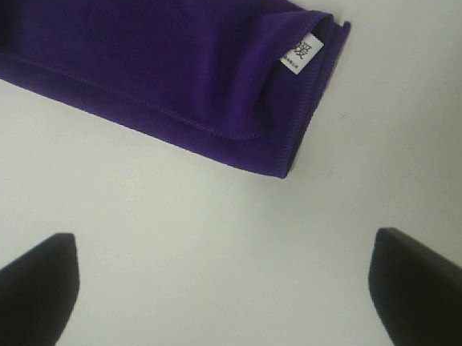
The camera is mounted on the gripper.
how much do we translate the arm in the plane normal to the approach direction to target the small white tag
A. 5.4 cm left, then 3.6 cm down B. 5.4 cm right, then 3.6 cm down C. 5.4 cm left, then 3.6 cm up D. 5.4 cm right, then 3.6 cm up
D
Does the end effector have to travel left to line up with the cloth @ (171, 58)?
A. Yes B. No
A
Along the gripper frame's vertical axis, how far is the cloth @ (171, 58) from where the gripper points?
A. 3.6 cm down B. 3.6 cm up
B
Tell me whether the jaws would still fall short of the small white tag once pushed 30 cm along their axis.
A. Yes B. No
B
